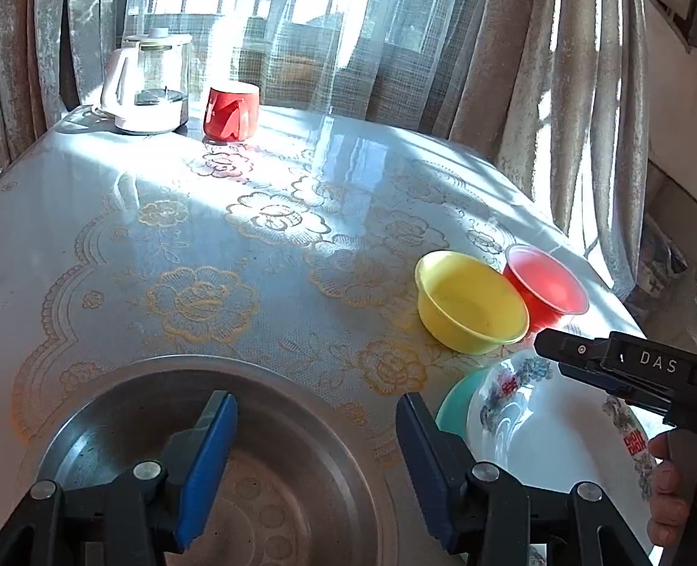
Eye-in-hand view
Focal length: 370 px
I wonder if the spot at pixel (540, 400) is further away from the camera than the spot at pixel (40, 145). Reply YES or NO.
NO.

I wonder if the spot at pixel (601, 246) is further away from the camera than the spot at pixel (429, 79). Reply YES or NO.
YES.

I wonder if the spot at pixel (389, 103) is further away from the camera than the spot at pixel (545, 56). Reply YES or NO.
YES.

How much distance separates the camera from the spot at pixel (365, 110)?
105.1 cm.

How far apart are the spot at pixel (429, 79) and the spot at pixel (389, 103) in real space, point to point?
15.2 cm.

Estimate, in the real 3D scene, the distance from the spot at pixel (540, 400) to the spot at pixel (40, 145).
75.3 cm.

